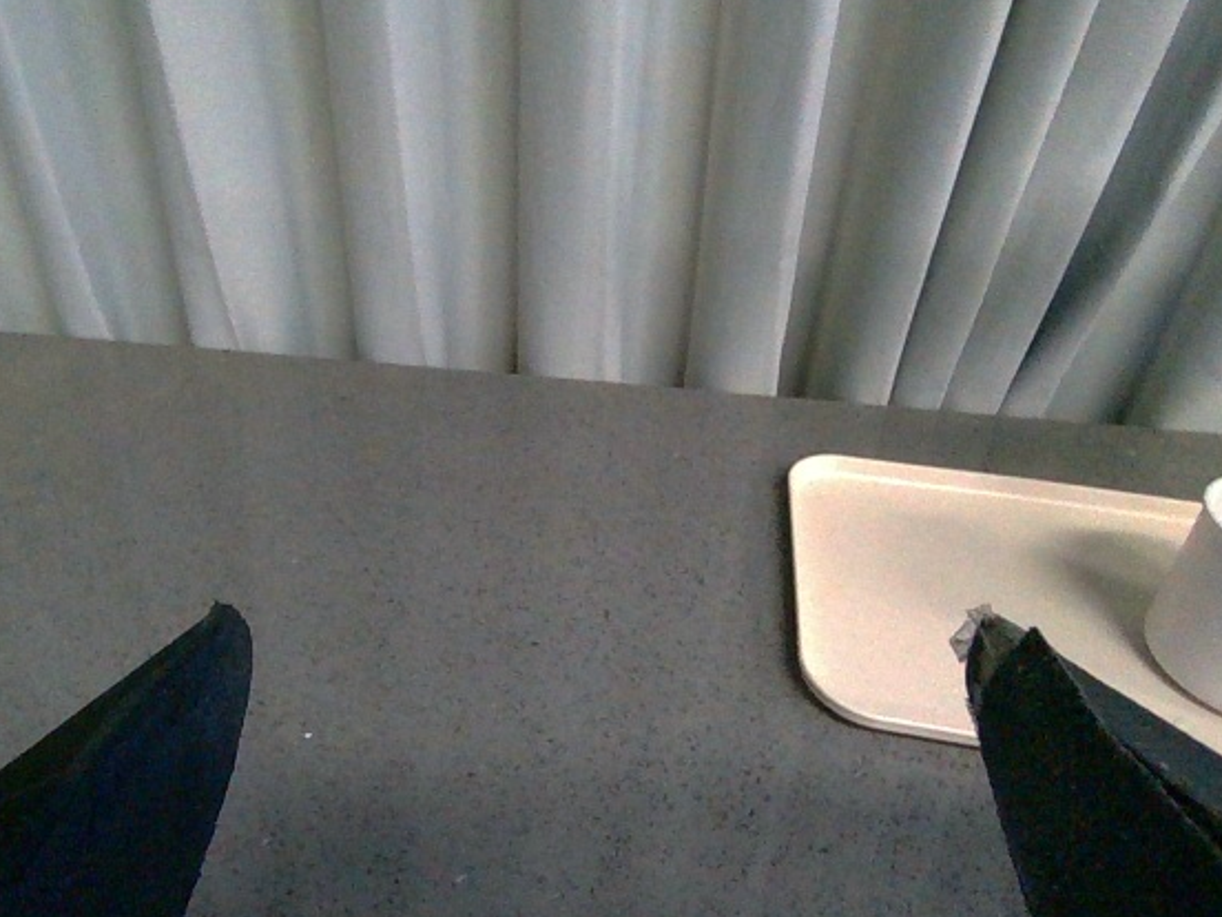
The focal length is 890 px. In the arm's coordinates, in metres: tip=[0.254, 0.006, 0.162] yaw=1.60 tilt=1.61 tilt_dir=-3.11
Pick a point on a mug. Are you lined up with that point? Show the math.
Mug: pixel (1196, 619)
Spot straight below the gripper: below the image
Error right in the image ≈ 0.308 m
Error up in the image ≈ 0.240 m
Image right, in the arm's axes = (cos(yaw), sin(yaw)) = (cos(1.60), sin(1.60)) = (-0.029, 1.000)
Image up, in the arm's axes = (-sin(yaw), cos(yaw)) = (-1.000, -0.029)
Move = error right × image right + error up × image up = 0.308 × (-0.029, 1.000) + 0.240 × (-1.000, -0.029) = (-0.249, 0.301) m
Goal = tip + move = (0.254, 0.006) + (-0.249, 0.301) = (0.005, 0.307) m
Length of the move = √((-0.249)² + 0.301²) = 0.391 m
Lined up (within 0.02 m)? 0.391 ≥ 0.02, so no
